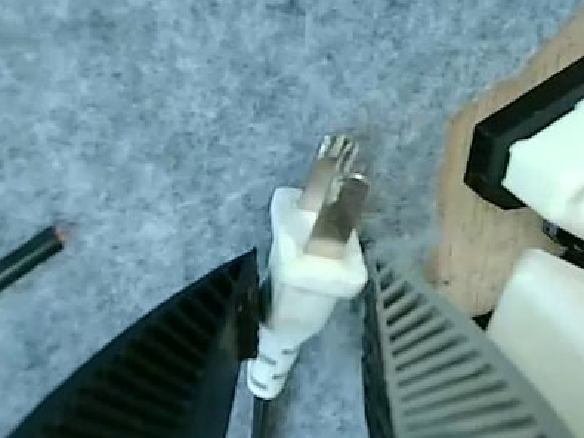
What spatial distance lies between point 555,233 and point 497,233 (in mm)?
14

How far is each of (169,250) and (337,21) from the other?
0.161ft

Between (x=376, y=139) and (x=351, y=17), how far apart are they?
0.078ft

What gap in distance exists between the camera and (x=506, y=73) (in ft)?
0.400

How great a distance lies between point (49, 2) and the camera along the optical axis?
0.091m

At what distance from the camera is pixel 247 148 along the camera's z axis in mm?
113

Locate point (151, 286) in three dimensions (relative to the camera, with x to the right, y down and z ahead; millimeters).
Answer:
(-25, 12, 122)

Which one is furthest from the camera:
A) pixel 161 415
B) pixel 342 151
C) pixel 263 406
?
pixel 263 406

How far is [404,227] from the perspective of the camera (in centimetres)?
13.3

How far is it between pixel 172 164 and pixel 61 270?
26mm

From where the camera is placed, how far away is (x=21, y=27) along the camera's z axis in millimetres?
92

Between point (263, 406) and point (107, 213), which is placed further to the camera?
point (263, 406)

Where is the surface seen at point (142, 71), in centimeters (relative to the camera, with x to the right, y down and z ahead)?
(-2.3, -2.2, 10.1)

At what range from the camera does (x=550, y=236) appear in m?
0.150

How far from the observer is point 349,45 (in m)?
0.109

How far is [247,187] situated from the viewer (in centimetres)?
11.7

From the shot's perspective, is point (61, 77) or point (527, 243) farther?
point (527, 243)

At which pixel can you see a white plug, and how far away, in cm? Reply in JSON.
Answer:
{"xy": [323, 240], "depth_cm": 11.4}
